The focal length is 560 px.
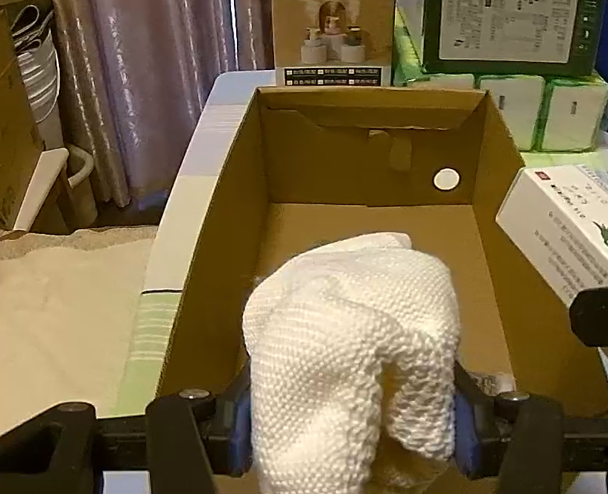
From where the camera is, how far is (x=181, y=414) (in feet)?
0.313

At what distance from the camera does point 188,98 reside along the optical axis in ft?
5.614

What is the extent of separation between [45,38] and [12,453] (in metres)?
1.529

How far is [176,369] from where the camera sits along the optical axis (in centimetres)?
26.8

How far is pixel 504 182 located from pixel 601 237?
0.266 m

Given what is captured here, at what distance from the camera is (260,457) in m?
0.108

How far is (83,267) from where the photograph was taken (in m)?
0.922

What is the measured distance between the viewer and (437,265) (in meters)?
0.139

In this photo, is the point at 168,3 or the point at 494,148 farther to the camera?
the point at 168,3

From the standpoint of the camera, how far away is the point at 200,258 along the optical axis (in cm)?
32.4

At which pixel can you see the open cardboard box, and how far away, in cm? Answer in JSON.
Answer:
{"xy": [222, 226], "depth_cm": 37.9}

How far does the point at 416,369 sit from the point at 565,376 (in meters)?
0.216

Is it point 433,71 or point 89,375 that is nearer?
point 433,71

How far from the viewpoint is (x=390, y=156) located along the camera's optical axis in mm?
516

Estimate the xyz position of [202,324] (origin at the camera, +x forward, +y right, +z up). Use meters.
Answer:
(0.324, -0.060, -0.045)

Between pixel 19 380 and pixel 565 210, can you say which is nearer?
pixel 565 210

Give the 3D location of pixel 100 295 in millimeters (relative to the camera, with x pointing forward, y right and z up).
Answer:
(867, -332, -79)

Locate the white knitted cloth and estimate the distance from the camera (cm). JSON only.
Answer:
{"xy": [349, 360], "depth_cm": 10.8}

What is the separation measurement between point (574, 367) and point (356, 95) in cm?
30.6
